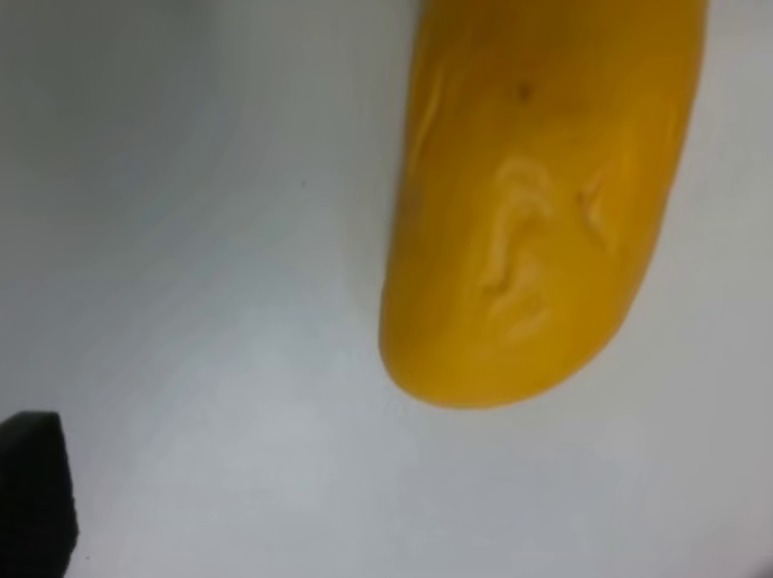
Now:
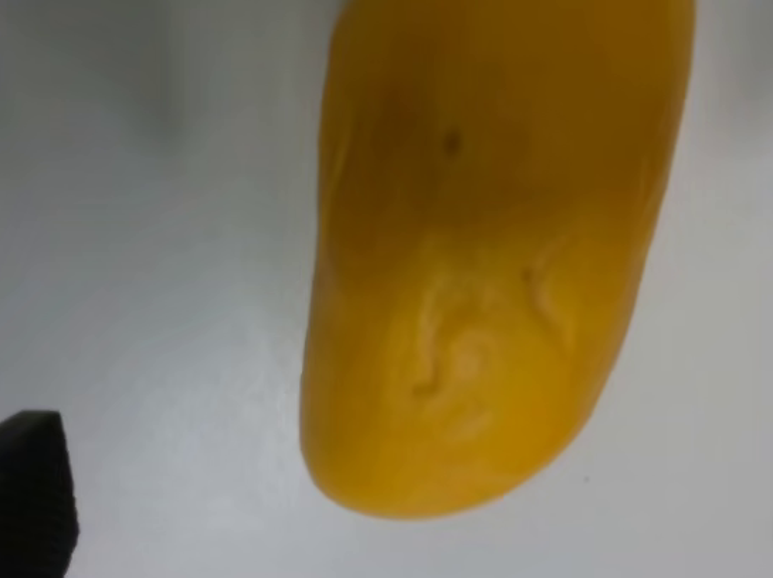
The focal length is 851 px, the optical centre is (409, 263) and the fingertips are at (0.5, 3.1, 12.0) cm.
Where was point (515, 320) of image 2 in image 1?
[570, 233]
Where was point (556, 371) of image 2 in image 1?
[603, 277]
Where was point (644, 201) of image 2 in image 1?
[672, 143]
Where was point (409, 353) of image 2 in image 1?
[483, 259]
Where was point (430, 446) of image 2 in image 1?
[500, 336]
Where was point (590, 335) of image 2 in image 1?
[630, 249]
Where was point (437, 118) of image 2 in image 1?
[515, 67]
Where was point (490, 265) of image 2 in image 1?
[550, 189]
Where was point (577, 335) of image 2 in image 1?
[619, 247]
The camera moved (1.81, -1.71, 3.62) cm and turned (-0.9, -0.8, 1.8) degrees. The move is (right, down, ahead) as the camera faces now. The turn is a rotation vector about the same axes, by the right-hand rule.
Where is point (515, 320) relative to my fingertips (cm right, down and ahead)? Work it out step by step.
Match in image 1: (570, 233)
Lens distortion: small
With the camera's turn undone = (570, 233) rotated by (0.9, 0.8, -1.8) degrees = (581, 214)
Parallax in y = 214 - 320 = -106 px
Pixels from centre = 214 - 263 = -49 px
Depth = (focal length * move down - pixels from centre * move ahead) / parallax = (851 * (-1.71) - (-49) * 3.62) / (-106) = (-1455.21 - (-177.38)) / (-106) = -1277.83 / (-106) = 12.1 cm
Right of the camera = (x - centre x) * depth / focal length = (515 - 409) * 12.1 / 851 = 1.5 cm
Down from the camera = (y - centre y) * depth / focal length = (320 - 263) * 12.1 / 851 = 0.8 cm
From the fingertips = (right, down, depth) - fingertips = (1.5, 0.8, 12.1) - (0.5, 3.1, 12.0) = (1.0, -2.3, 0.1) cm
Would the fingertips close on that exact spot? no
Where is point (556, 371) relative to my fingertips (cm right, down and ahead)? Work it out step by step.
Match in image 1: (603, 277)
Lens distortion: small
With the camera's turn undone = (603, 277) rotated by (0.9, 0.8, -1.8) degrees = (616, 257)
Parallax in y = 257 - 371 = -114 px
Pixels from centre = 257 - 263 = -6 px
Depth = (focal length * move down - pixels from centre * move ahead) / parallax = (851 * (-1.71) - (-6) * 3.62) / (-114) = (-1455.21 - (-21.72)) / (-114) = -1433.49 / (-114) = 12.6 cm
Right of the camera = (x - centre x) * depth / focal length = (556 - 409) * 12.6 / 851 = 2.2 cm
Down from the camera = (y - centre y) * depth / focal length = (371 - 263) * 12.6 / 851 = 1.6 cm
From the fingertips = (right, down, depth) - fingertips = (2.2, 1.6, 12.6) - (0.5, 3.1, 12.0) = (1.7, -1.5, 0.6) cm
Would the fingertips close on that exact spot? maybe
